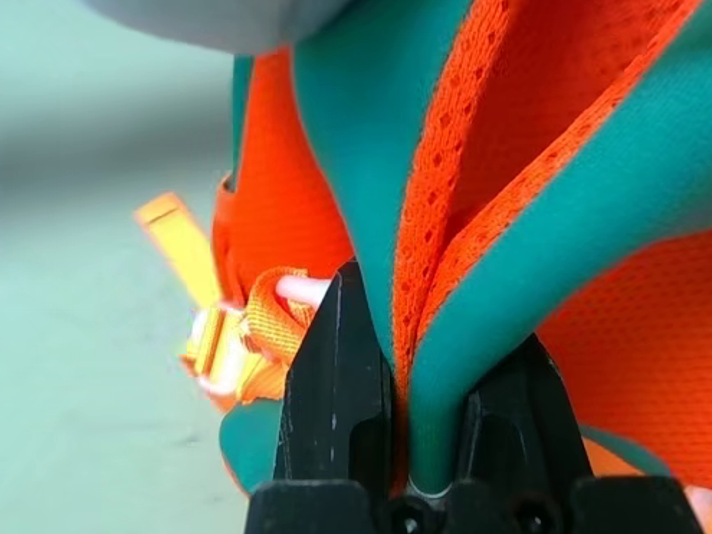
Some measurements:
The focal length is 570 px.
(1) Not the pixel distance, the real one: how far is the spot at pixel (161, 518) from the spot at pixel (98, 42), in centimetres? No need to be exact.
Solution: 44
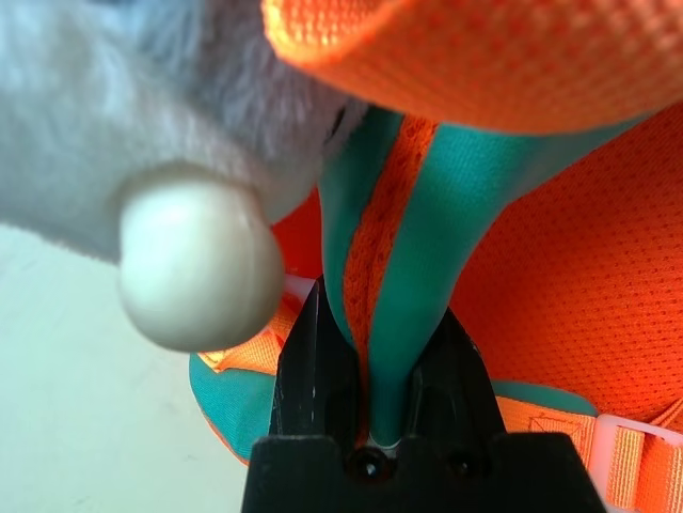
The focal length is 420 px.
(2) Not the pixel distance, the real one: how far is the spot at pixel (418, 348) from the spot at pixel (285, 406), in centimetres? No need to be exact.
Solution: 3
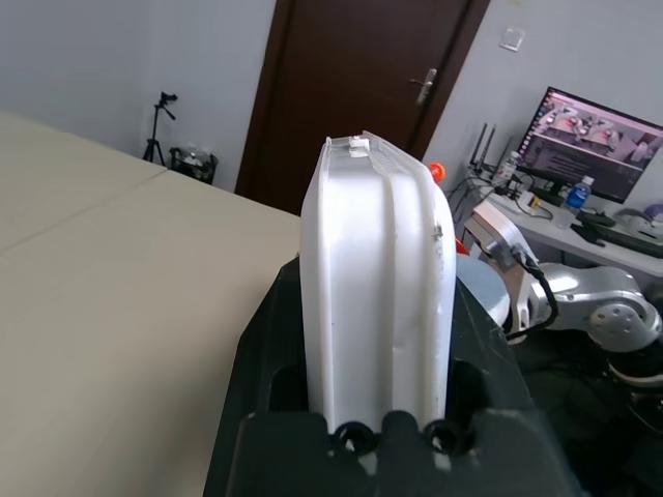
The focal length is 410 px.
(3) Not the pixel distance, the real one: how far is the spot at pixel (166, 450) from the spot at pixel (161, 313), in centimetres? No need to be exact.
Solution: 16
